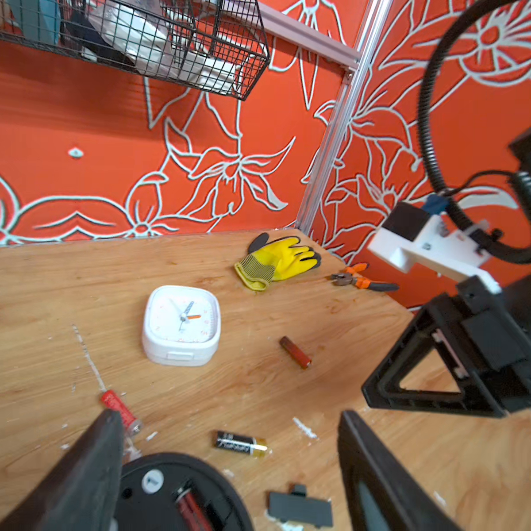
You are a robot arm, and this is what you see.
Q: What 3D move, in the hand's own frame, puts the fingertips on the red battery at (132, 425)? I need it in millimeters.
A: 94 millimeters left / 161 millimeters down / 114 millimeters forward.
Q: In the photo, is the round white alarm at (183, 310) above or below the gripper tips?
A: Above.
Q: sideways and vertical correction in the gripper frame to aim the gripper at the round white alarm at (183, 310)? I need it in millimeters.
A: 68 millimeters left / 140 millimeters down.
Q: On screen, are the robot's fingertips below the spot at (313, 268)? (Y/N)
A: Y.
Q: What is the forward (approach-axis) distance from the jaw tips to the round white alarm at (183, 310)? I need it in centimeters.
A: 24.7 centimeters.
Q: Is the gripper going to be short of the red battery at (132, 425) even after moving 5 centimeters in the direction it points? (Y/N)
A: Y.
